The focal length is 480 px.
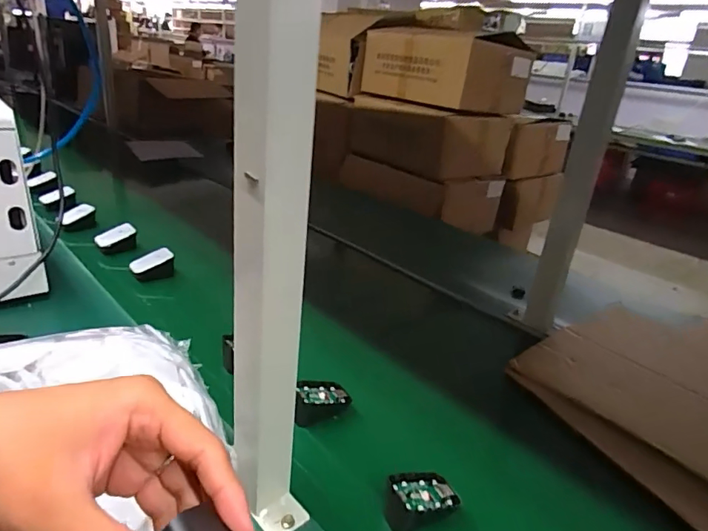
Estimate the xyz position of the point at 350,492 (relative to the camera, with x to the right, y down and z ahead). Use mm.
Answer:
(-4, 233, 492)

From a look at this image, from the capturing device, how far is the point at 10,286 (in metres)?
0.680

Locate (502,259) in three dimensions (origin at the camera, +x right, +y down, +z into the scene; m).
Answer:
(0.336, -0.013, 1.083)

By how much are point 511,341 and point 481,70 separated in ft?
3.460

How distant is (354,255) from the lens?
1041 millimetres

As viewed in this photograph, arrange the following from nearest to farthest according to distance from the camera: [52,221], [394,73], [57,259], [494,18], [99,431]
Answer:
[99,431]
[57,259]
[52,221]
[394,73]
[494,18]

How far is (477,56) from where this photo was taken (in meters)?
1.467

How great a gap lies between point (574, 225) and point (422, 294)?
11.50 inches

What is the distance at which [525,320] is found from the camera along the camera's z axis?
31.50 inches

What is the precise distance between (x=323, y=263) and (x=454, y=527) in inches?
25.73

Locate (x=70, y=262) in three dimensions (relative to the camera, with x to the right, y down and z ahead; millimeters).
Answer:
(-487, -4, 823)

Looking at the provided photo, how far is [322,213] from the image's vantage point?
1.283 m

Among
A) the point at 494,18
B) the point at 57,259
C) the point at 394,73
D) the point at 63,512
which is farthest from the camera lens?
the point at 494,18

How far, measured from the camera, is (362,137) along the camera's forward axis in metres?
1.828

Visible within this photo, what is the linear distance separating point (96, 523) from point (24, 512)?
27mm

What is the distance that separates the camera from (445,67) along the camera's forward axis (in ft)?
4.942

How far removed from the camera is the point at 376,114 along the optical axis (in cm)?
175.1

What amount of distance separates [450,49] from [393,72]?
0.789 ft

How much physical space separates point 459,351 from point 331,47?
1.454m

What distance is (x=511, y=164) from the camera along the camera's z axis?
5.958 ft

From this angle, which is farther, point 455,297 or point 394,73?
point 394,73

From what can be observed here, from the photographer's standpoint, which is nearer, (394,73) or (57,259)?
(57,259)
